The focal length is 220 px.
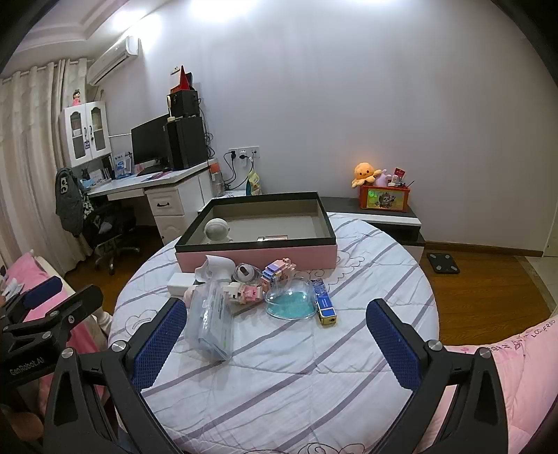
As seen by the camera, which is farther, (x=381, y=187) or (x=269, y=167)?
(x=269, y=167)

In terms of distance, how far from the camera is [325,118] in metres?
1.275

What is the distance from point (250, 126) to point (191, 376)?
1582 mm

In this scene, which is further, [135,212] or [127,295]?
[135,212]

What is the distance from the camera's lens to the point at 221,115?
4.670 ft

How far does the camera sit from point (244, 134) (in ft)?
4.828

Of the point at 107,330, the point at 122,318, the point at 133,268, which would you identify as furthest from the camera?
the point at 133,268

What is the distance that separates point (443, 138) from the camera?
106.2 cm

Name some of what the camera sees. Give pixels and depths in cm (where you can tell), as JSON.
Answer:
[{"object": "block toy", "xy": [277, 272], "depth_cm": 30.0}, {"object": "clear plastic case", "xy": [212, 321]}, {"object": "blue-gold lighter", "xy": [325, 307], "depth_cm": 26.7}, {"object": "orange toy bin", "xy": [383, 199], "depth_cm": 124.6}]

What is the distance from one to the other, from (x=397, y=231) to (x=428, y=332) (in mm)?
1124

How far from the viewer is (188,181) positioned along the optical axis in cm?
132.0

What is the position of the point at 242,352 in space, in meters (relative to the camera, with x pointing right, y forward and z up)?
(-0.039, 0.233, -0.135)

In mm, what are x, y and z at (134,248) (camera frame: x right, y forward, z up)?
(-1376, 1794, -88)

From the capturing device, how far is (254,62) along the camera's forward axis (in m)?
1.154

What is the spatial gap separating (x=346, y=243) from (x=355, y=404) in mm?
306

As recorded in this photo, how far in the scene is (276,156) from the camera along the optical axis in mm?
1506

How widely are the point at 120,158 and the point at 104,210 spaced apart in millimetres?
758

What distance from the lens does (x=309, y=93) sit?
1.207 meters
